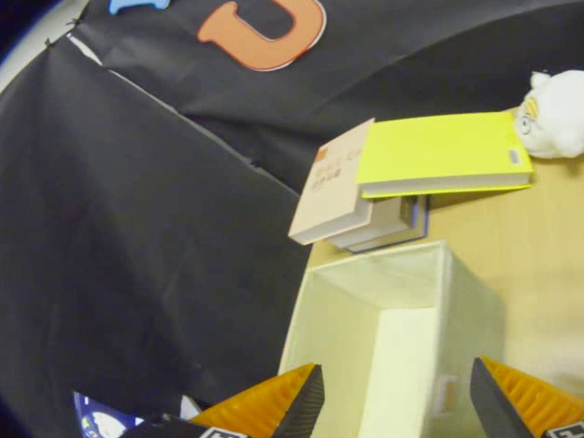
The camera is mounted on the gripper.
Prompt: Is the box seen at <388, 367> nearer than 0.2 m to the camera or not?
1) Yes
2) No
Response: 2

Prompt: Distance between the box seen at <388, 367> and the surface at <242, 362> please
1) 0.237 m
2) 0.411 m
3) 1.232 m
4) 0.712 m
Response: 4

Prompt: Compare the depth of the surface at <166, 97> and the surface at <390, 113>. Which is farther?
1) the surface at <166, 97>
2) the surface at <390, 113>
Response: 1

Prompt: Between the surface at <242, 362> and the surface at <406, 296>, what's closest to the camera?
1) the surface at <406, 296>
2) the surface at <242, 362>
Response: 1

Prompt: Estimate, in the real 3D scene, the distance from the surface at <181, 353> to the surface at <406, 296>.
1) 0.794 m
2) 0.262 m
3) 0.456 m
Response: 1

